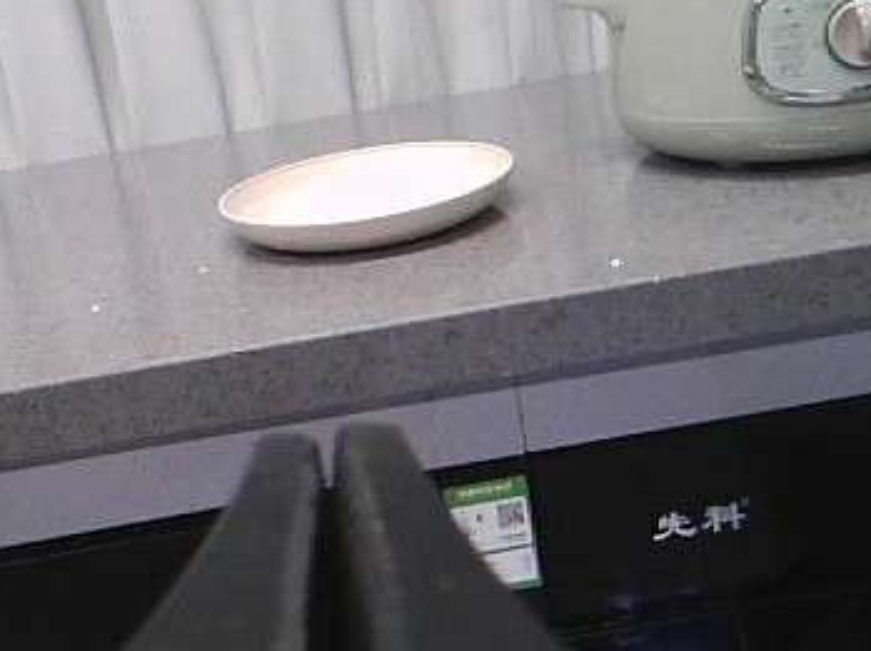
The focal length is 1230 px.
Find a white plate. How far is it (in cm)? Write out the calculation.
Pixel: (380, 190)
Edge pixels: (232, 224), (511, 168)
Span in pixels = √((511 − 232)² + (224 − 168)²) = 285 px
True span ≈ 18.1 cm
Distance from the camera = focal length × true span / span in pixels = 1230 × 18.1 / 285 = 78.1 cm
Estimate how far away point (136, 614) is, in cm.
66.7
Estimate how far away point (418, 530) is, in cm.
9.7
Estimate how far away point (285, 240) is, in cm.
75.1
